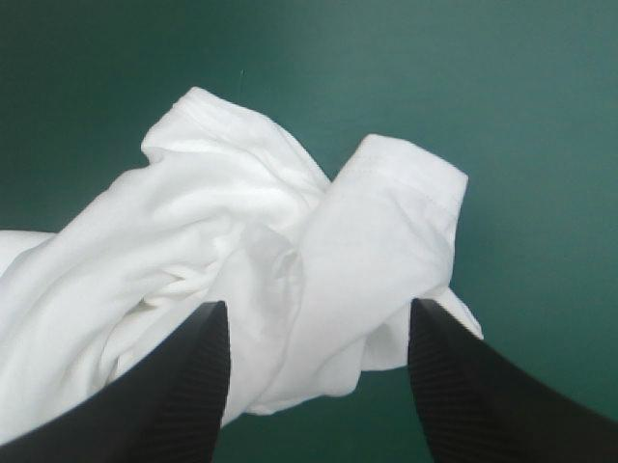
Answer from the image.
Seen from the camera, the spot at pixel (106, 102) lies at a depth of 24.4 centimetres.
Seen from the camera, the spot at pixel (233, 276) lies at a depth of 19.7 centimetres.
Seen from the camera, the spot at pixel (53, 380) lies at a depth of 19.4 centimetres.
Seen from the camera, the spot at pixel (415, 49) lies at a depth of 21.3 centimetres.
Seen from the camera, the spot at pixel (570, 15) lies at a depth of 19.9 centimetres.
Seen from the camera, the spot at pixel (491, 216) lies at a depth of 21.5 centimetres.
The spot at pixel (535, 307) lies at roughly 21.6 centimetres from the camera.
